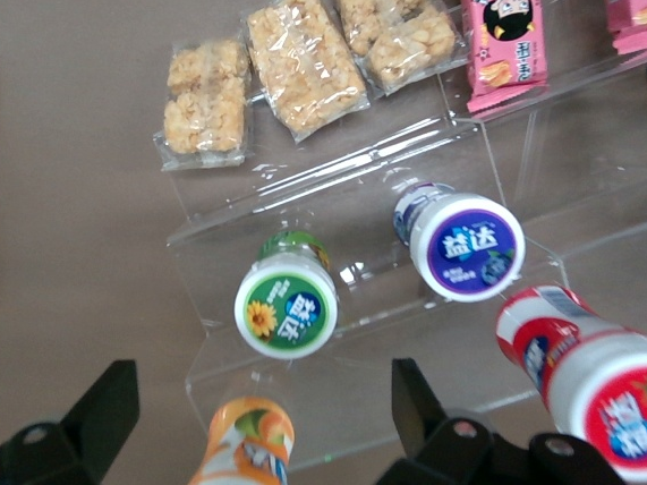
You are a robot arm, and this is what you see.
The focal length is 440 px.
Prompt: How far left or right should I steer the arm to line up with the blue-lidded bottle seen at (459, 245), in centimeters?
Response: right 9.1 centimeters

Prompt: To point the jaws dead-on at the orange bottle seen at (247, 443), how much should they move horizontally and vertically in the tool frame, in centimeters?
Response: left 1.6 centimeters, then down 7.3 centimeters

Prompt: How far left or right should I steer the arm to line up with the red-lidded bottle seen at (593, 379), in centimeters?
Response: right 12.3 centimeters

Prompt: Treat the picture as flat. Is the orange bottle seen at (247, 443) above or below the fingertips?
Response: below

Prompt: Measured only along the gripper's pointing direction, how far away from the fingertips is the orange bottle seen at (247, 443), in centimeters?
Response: 5.9 centimeters

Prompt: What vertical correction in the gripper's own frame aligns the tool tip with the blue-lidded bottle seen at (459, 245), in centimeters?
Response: up 2.9 centimeters

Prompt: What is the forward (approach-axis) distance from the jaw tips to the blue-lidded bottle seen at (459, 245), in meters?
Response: 0.069 meters

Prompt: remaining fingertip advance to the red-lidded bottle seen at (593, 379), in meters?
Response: 0.010 meters

